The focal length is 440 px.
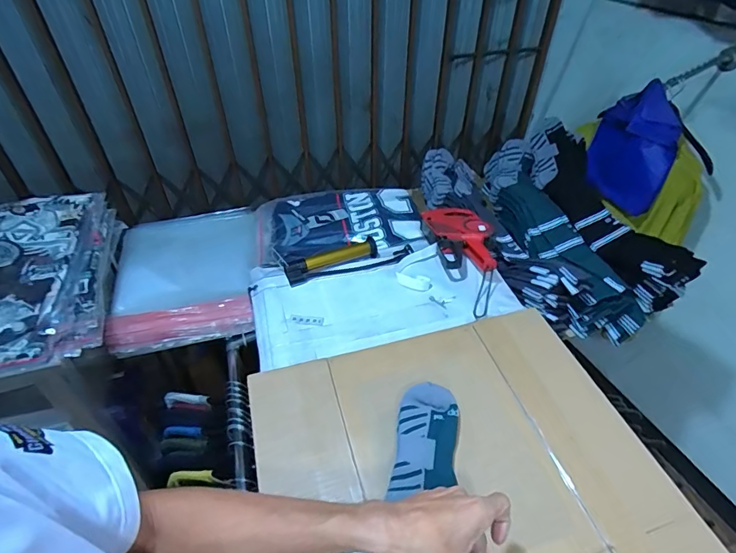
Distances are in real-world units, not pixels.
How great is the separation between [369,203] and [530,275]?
411 millimetres

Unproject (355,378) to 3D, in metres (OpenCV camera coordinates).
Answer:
(-0.019, 0.159, 0.687)

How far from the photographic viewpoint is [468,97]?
2024 mm

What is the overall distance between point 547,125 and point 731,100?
0.643m

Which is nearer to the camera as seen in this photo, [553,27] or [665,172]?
[665,172]

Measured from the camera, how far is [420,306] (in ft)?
2.630

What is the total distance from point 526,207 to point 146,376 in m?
1.034

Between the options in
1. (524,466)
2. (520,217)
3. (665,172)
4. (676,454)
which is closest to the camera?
(524,466)

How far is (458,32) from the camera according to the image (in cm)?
180.9

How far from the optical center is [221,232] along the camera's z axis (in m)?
1.140

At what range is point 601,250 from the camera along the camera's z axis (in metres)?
0.974

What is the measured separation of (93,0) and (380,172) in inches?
47.05

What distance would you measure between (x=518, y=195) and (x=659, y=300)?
14.98 inches

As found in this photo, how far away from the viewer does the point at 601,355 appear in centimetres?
170.8

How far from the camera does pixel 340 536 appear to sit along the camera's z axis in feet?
1.291

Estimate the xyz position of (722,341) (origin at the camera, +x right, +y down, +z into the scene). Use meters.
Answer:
(1.136, 0.210, 1.405)

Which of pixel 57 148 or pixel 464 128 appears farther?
pixel 464 128

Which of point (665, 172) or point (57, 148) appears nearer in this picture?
point (665, 172)

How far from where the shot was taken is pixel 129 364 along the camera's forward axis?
1.073m

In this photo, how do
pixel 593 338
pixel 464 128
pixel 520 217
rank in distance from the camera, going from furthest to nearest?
pixel 464 128, pixel 593 338, pixel 520 217

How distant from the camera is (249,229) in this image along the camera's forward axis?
1.109m

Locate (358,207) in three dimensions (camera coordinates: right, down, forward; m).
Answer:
(-0.023, -0.167, 1.065)

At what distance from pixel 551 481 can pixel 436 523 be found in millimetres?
251
